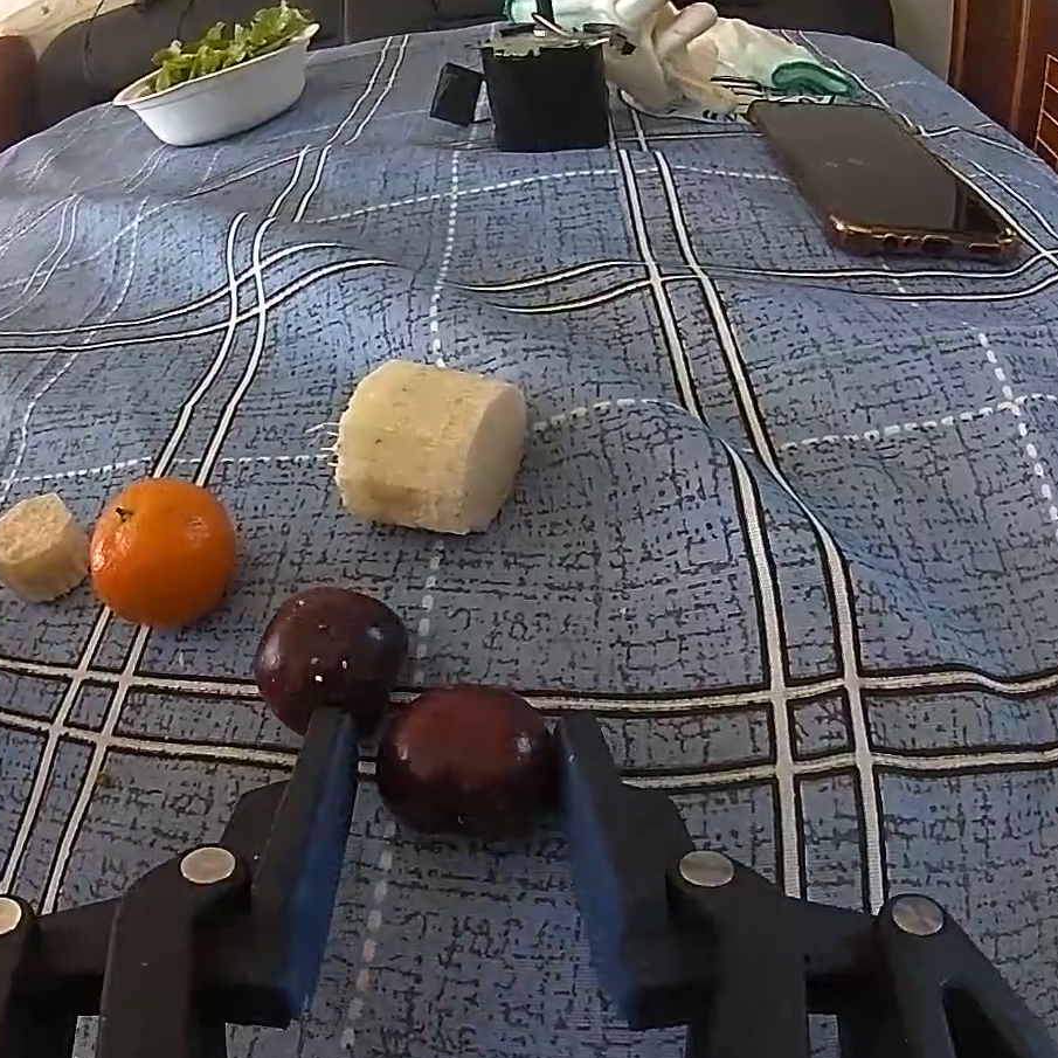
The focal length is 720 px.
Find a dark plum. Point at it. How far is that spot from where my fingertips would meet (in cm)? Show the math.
Where the fingertips would meet: pixel (452, 742), depth ~ 12.9 cm
Dark plum: pixel (468, 758), depth ~ 11.0 cm
Forward = object depth - fingertip depth = 11.0 - 12.9 = -1.9 cm
Right of the fingertips ~ 0.2 cm
Down from the fingertips ~ -0.3 cm
Straight-line distance = sqrt(forward**2 + right**2 + down**2) = sqrt((-1.9)**2 + 0.2**2 + (-0.3)**2) = 1.9 cm
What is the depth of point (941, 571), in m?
0.13
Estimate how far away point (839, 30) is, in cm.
92.8
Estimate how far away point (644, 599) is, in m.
0.14
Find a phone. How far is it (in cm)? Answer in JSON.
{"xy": [879, 194], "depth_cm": 21.0}
